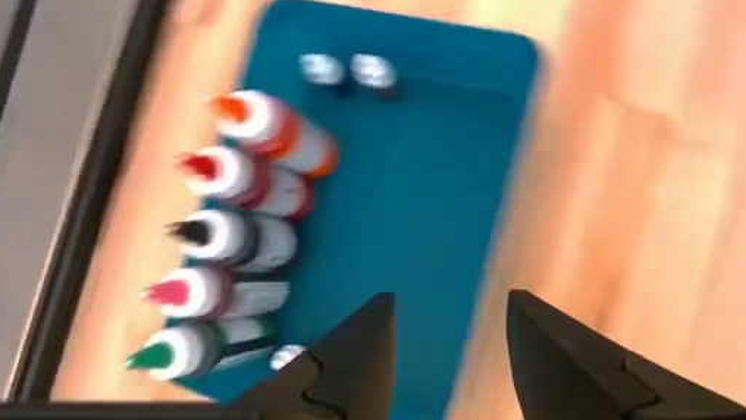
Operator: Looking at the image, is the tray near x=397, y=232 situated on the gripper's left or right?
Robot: Left!
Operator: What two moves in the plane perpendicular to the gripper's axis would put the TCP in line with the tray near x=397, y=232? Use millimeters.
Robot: You'd move 21 millimetres left and 61 millimetres down.
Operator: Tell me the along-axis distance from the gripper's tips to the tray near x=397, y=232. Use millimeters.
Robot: Something like 221 millimetres.
